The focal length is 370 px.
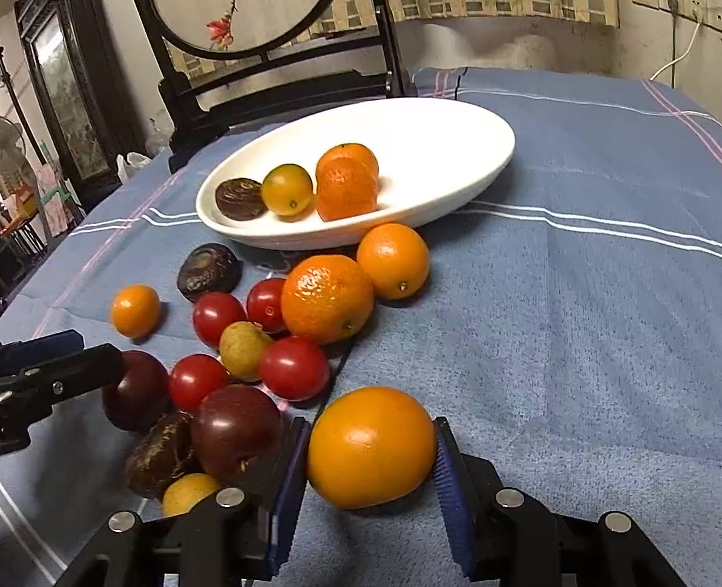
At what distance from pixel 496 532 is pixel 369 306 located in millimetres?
118

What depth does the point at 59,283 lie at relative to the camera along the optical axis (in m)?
0.34

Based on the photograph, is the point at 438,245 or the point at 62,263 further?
the point at 62,263

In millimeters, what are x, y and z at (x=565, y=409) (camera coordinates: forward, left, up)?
(127, -81, -44)

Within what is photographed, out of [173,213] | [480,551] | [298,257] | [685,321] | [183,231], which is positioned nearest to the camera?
[480,551]

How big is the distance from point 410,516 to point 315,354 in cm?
7.6

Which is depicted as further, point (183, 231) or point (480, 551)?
point (183, 231)

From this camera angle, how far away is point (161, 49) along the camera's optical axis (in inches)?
16.93

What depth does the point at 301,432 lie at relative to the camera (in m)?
0.10

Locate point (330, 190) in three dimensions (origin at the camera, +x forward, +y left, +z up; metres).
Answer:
(0.213, 0.018, 0.060)

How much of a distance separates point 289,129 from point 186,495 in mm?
360

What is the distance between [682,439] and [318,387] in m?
0.16

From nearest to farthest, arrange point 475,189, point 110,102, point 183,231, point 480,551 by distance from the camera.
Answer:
point 480,551
point 475,189
point 183,231
point 110,102

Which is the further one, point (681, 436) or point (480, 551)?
point (681, 436)

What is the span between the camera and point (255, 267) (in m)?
0.24

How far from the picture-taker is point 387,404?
0.333 feet

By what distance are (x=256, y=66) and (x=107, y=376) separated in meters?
0.46

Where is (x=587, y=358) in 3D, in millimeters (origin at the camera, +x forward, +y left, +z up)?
(140, -99, -26)

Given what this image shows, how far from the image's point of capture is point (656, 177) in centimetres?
23.1

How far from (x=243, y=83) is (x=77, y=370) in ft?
4.40

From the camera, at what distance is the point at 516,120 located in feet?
1.15

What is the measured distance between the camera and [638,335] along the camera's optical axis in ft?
0.46

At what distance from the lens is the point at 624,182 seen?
0.23 m
